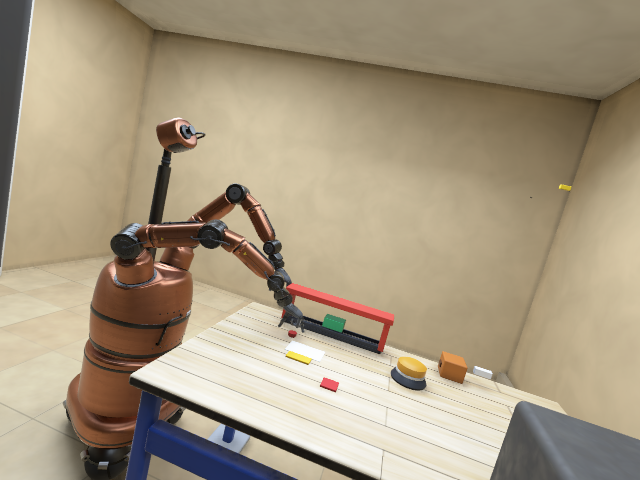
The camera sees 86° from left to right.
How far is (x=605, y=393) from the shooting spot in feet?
6.416

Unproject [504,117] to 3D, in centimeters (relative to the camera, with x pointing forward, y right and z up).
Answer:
(314.5, 169.7, 112.7)

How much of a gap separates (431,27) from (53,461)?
3.310m

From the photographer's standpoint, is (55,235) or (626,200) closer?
(626,200)

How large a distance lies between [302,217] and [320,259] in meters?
0.490

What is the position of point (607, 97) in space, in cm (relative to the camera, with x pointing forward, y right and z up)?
(286.7, 241.1, 119.5)

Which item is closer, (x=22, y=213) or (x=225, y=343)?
(x=225, y=343)

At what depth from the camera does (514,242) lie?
3204mm

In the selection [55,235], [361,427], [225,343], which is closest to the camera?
[361,427]

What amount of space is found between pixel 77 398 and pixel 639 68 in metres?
3.844

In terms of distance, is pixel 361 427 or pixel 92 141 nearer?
pixel 361 427

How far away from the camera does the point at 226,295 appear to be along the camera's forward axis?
3.810 meters

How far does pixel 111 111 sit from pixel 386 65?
292.8cm

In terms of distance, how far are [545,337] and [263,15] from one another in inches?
141.22

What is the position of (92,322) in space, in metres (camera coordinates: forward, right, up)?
(1.401, -0.932, -0.338)

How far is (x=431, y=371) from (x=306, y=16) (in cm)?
278.4

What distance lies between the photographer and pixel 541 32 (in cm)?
223.3

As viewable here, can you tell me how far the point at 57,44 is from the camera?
2995 mm

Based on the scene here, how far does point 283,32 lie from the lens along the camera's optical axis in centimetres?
317.5

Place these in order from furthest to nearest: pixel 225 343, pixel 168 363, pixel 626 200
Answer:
pixel 626 200 > pixel 225 343 > pixel 168 363

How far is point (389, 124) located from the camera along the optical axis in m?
3.389

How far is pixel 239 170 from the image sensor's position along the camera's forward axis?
380.2 centimetres

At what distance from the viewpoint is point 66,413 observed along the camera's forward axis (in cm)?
159.6
